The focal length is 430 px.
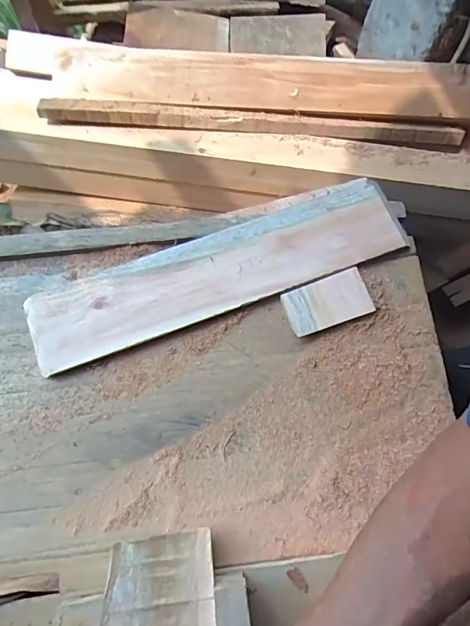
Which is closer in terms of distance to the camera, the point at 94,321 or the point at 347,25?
the point at 94,321

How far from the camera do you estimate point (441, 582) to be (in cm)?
27.2

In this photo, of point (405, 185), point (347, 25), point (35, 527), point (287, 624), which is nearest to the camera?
point (287, 624)

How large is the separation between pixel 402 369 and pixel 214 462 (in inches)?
9.63

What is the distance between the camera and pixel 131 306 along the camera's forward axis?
1.671ft

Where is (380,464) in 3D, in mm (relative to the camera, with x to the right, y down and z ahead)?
(162, 170, 478)

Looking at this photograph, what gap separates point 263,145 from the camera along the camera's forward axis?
0.704 meters

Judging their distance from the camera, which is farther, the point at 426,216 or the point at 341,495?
the point at 426,216

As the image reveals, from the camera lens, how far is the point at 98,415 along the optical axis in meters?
0.490

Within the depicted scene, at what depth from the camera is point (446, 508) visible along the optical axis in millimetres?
277

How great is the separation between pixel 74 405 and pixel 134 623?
0.226 m

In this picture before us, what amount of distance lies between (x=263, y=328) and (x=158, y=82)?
470mm

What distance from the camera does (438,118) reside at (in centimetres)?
71.3

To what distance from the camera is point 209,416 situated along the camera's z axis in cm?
49.0

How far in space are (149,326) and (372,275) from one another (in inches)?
11.03

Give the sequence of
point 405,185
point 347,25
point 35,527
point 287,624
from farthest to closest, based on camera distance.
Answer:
1. point 347,25
2. point 405,185
3. point 35,527
4. point 287,624

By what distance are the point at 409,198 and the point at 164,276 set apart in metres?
0.435

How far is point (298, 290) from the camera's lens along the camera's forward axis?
518mm

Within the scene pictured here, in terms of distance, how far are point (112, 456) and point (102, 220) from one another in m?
0.475

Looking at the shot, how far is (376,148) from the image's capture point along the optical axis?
708mm

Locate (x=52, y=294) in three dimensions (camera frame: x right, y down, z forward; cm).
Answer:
(-22.0, -2.2, 51.4)

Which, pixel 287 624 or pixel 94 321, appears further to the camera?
pixel 94 321

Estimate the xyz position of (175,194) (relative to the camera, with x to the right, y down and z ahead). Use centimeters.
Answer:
(-10.7, -21.3, 77.0)
